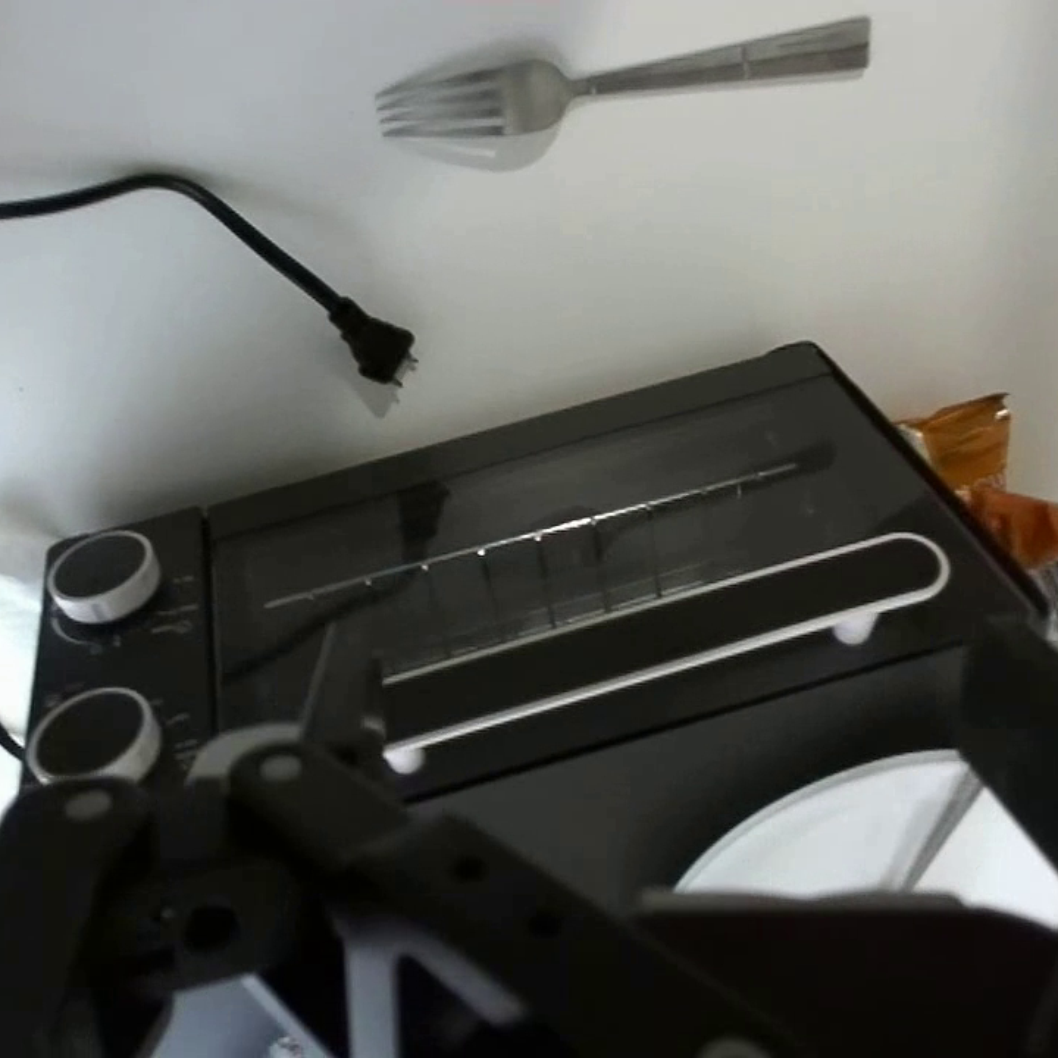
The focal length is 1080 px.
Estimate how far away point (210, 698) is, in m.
0.400
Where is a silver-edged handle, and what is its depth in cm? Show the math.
Location: (828, 49)
Endpoints: (581, 90), (869, 42)
Apparent span = √((869 − 581)² + (90 − 42)²) = 292 px
Physical span ≈ 12.7 cm
Distance = focal length × physical span / apparent span = 1080 × 12.7 / 292 = 47.0 cm
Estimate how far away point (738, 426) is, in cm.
47.2
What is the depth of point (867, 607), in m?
0.332
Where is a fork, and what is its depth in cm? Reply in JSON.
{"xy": [507, 100], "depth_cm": 44.0}
